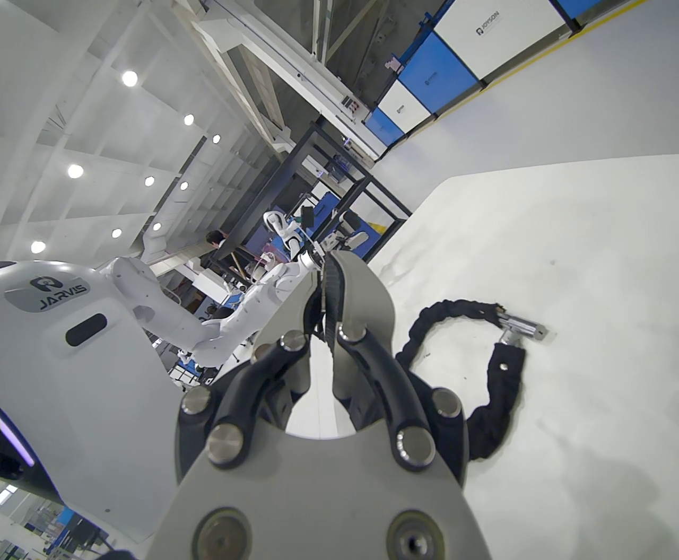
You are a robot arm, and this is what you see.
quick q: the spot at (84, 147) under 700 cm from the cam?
Yes.

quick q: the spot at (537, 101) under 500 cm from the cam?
Yes.

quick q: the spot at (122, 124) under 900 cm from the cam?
Yes.

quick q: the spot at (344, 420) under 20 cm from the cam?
No.

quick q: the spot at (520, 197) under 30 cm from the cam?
No.

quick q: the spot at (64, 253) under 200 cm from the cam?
No.

